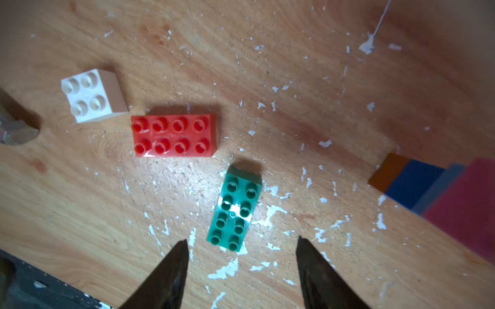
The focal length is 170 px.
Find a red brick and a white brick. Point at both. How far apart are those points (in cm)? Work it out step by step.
Red brick: at (174, 136), depth ~ 13.7 cm
White brick: at (92, 94), depth ~ 13.3 cm
Difference across the image ~ 6.9 cm
Depth difference = 13.7 - 13.3 = 0.4 cm
Distance = sqrt(difference across the image**2 + depth difference**2) = sqrt(6.9**2 + 0.4**2) = 6.9 cm
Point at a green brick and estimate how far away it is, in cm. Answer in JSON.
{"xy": [235, 211], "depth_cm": 14.6}
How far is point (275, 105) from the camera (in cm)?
14.6
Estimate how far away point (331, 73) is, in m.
0.14
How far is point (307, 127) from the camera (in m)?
0.15
